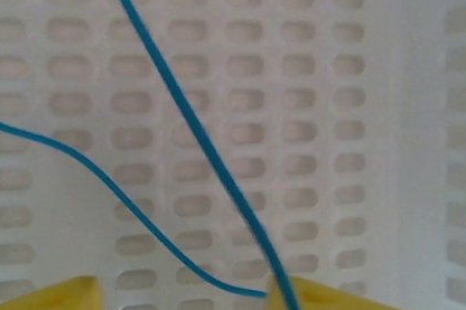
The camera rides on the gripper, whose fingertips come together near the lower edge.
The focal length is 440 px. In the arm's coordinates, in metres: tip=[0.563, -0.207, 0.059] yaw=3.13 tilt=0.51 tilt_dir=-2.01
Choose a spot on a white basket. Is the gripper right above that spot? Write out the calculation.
White basket: at (338, 12)
Where the gripper would land: (163, 267)
Offset right in the image ≈ 0.049 m
Offset up in the image ≈ 0.069 m
Image right, in the arm's axes = (cos(yaw), sin(yaw)) = (cos(3.13), sin(3.13)) = (-1.000, 0.012)
Image up, in the arm's axes = (-sin(yaw), cos(yaw)) = (-0.012, -1.000)
Move = offset right × image right + offset up × image up = 0.049 × (-1.000, 0.012) + 0.069 × (-0.012, -1.000) = (-0.050, -0.068) m
Goal = tip + move = (0.563, -0.207) + (-0.050, -0.068) = (0.513, -0.275) m
Length of the move = √((-0.050)² + (-0.068)²) = 0.084 m
Lined up (within 0.02 m)? 0.084 ≥ 0.02, so no
